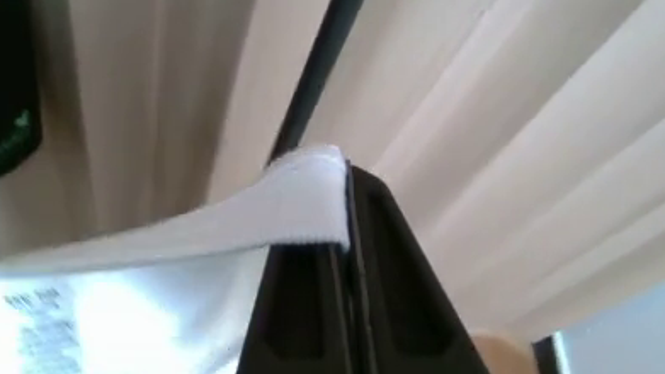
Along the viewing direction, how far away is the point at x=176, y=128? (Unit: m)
0.844 m.
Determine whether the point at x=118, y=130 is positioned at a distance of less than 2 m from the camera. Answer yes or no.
Yes.
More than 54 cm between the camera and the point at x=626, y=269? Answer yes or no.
Yes.
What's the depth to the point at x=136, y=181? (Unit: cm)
96.2 cm.
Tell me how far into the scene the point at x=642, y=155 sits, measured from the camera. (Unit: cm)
87.4 cm.
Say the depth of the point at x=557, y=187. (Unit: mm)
946 mm.
